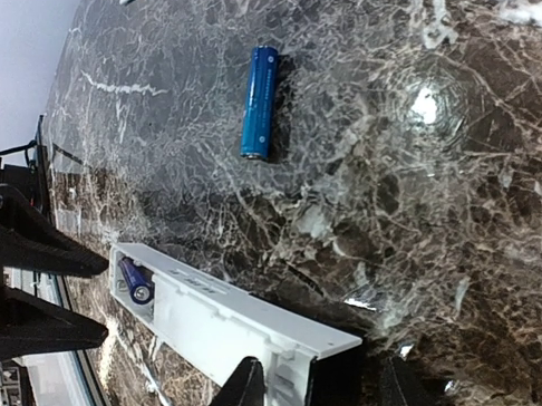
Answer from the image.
Which direction, left or right, aligns the end effector with the blue battery at pixel column 263, row 59? Tell me briefly.
Answer:
For the blue battery at pixel column 263, row 59, it's left.
Distance of the blue battery at pixel column 263, row 59 from the lens? Round it. Tell me briefly.
Answer:
Approximately 14 centimetres.
